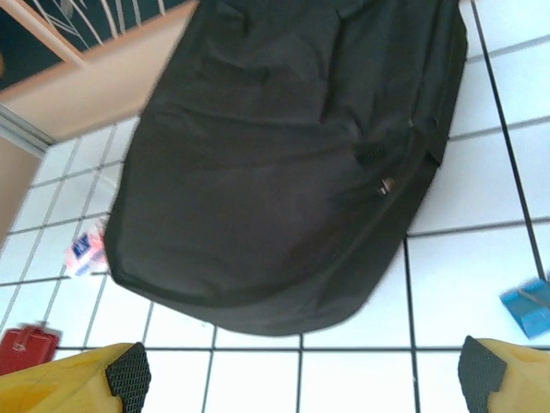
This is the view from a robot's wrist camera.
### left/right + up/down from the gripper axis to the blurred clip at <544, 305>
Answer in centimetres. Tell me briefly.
Go 17 centimetres right and 9 centimetres down.

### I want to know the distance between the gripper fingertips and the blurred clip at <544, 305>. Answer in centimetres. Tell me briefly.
Approximately 23 centimetres.

